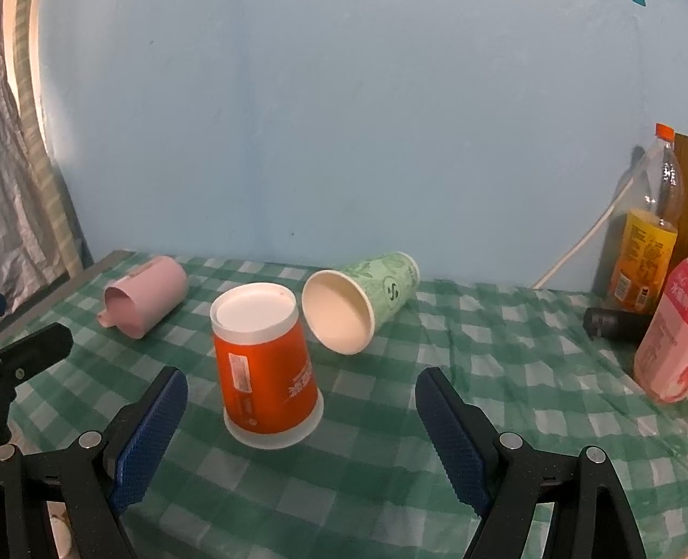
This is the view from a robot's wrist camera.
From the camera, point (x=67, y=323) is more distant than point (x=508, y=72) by 46 mm.
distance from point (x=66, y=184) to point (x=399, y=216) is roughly 724 mm
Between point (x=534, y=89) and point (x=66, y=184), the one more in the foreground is point (x=534, y=89).
